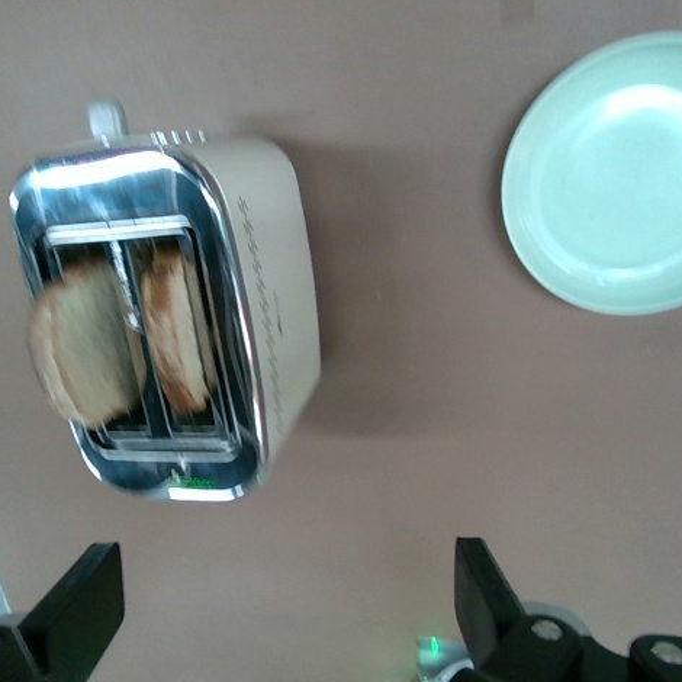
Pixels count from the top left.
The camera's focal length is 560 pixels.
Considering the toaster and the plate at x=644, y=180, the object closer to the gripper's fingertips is the toaster.
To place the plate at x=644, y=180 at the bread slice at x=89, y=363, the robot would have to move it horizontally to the left in the image.
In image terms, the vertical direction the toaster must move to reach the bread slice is down.
